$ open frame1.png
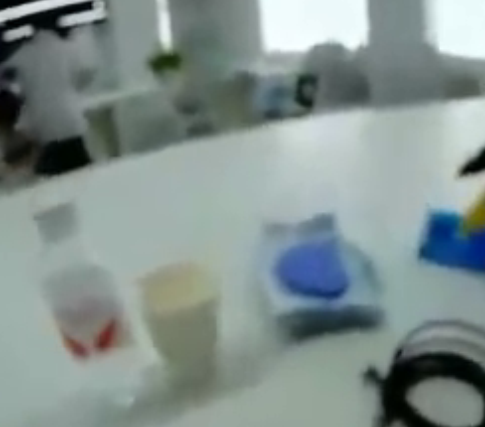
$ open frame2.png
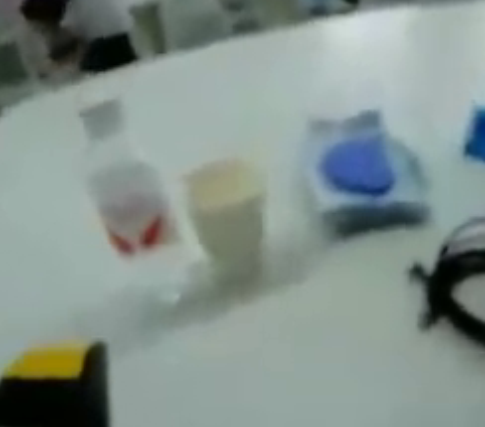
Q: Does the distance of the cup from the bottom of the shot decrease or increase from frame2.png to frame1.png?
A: Decrease.
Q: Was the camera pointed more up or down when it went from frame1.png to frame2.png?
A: Down.
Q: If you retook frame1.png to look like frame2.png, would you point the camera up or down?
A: Down.
